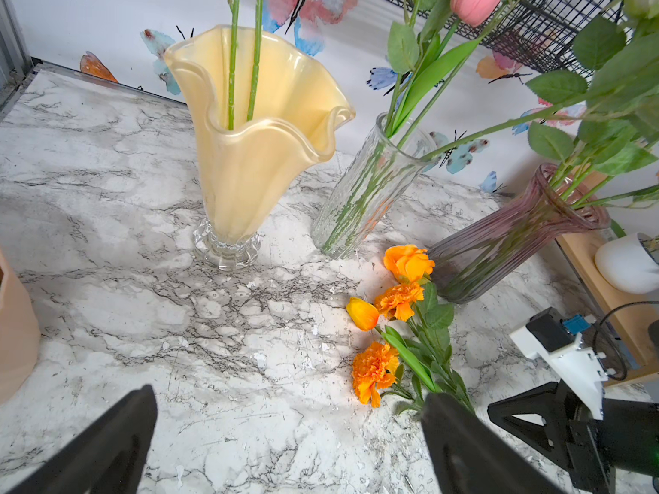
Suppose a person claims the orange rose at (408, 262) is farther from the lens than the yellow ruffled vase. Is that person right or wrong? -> Right.
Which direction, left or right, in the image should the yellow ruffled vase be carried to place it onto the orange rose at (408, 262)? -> Right.
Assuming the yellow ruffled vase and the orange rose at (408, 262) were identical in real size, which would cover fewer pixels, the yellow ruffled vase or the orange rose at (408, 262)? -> The orange rose.
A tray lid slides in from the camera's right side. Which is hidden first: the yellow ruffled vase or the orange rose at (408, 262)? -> The orange rose.
